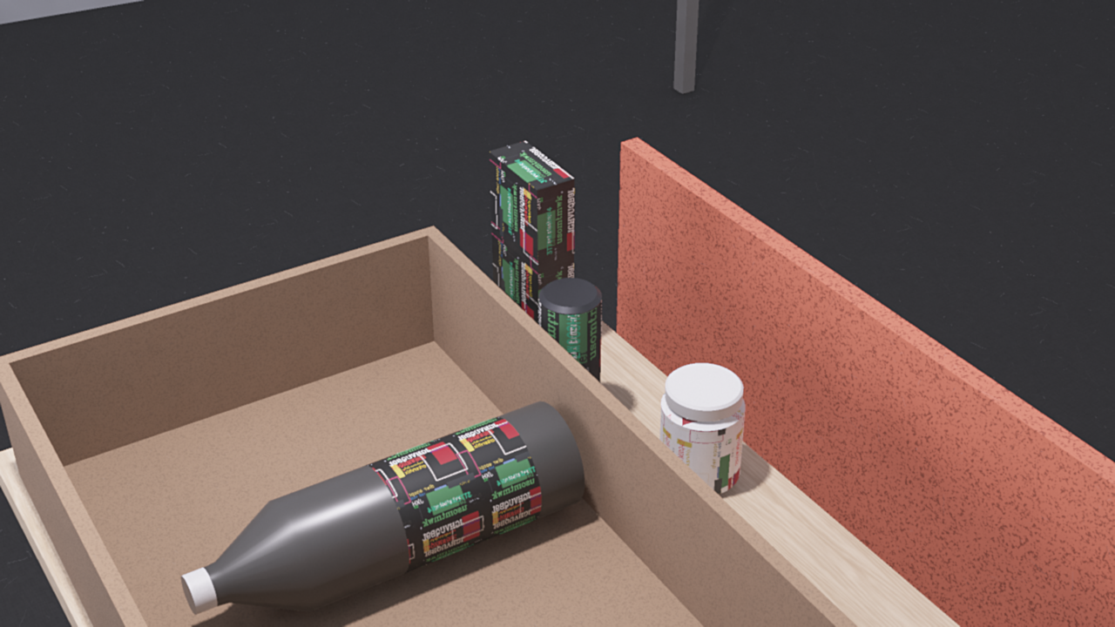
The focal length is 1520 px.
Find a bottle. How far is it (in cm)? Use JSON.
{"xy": [396, 515], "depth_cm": 112.7}
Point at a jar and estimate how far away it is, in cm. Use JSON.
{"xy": [705, 421], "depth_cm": 121.3}
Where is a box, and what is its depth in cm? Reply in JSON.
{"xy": [530, 223], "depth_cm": 133.4}
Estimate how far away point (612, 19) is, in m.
3.73
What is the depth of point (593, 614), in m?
1.14
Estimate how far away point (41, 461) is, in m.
1.11
